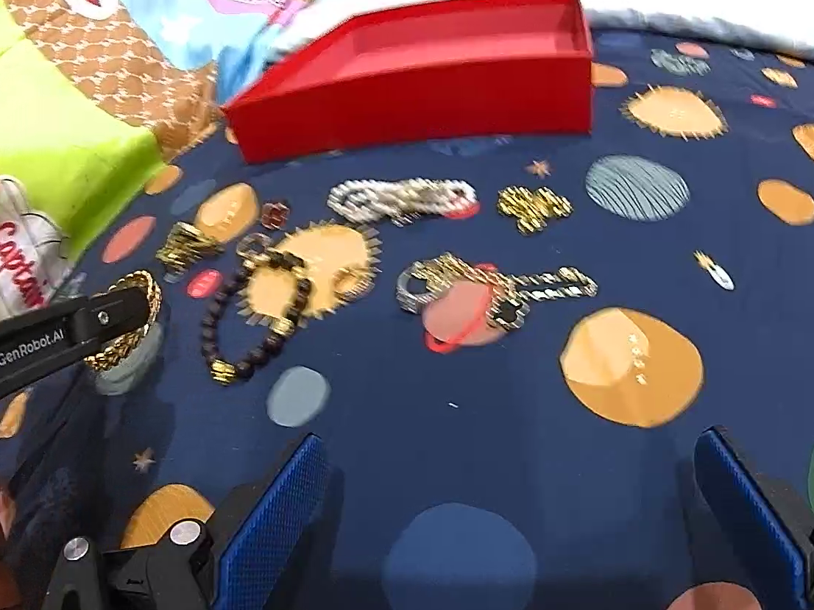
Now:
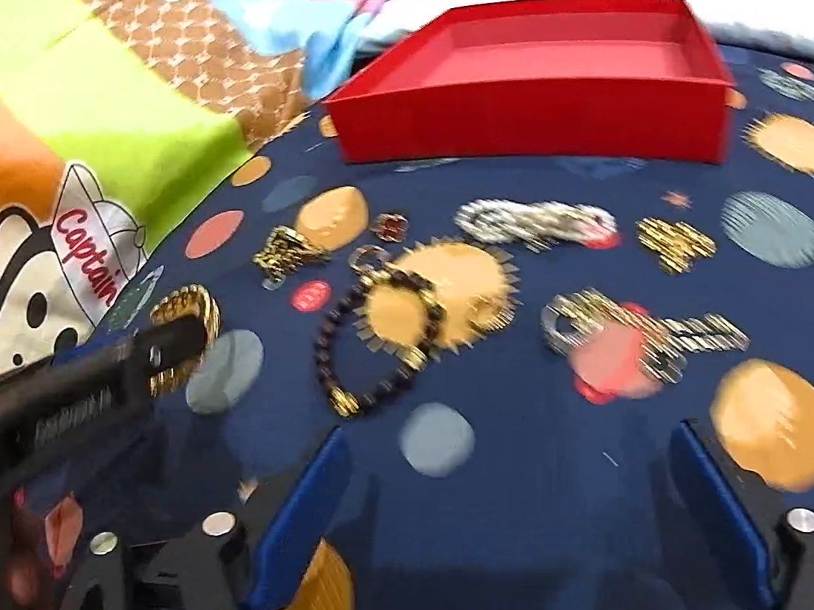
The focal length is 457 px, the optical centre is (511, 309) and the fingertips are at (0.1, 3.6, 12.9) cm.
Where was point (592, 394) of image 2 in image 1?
[436, 344]
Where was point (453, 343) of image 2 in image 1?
[318, 311]
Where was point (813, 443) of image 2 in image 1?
[667, 380]
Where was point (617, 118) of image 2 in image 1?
[482, 98]
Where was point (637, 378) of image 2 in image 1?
[481, 328]
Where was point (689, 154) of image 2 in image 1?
[557, 127]
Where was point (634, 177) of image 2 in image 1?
[500, 152]
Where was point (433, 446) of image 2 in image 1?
[294, 403]
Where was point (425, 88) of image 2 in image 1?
[307, 86]
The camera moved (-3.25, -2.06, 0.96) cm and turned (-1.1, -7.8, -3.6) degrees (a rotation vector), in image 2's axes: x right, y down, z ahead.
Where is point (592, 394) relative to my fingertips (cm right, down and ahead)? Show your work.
Same point in image 1: (436, 344)
Lens distortion: small
With the camera's turn undone = (436, 344) rotated by (1.1, 7.8, 3.6) degrees = (497, 332)
Parallax in x = 497 − 592 = -95 px
Pixels from centre = 497 − 511 = -14 px
Depth = (focal length × move right − pixels from centre × move ahead) ÷ parallax = (457 × (-3.25) − (-14) × 0.96) ÷ (-95) = (-1485.25 − (-13.44)) ÷ (-95) = -1471.81 ÷ (-95) = 15.5 cm
Right of the camera = (x − centre x) × depth ÷ focal length = (592 − 511) × 15.5 ÷ 457 = 2.7 cm
Down from the camera = (y − centre y) × depth ÷ focal length = (394 − 309) × 15.5 ÷ 457 = 2.9 cm
From the fingertips = (right, down, depth) − fingertips = (2.7, 2.9, 15.5) − (0.1, 3.6, 12.9) = (2.6, -0.7, 2.6) cm
Between the fingers? no
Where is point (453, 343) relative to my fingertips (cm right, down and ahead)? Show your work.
Same point in image 1: (318, 311)
Lens distortion: too large to triangulate
Depth ≈ 17.9 cm
Right of the camera = (x − centre x) × depth ÷ focal length = (453 − 511) × 17.9 ÷ 457 = -2.3 cm
Down from the camera = (y − centre y) × depth ÷ focal length = (343 − 309) × 17.9 ÷ 457 = 1.3 cm
From the fingertips = (right, down, depth) − fingertips = (-2.3, 1.3, 17.9) − (0.1, 3.6, 12.9) = (-2.4, -2.3, 5.0) cm
Between the fingers? no
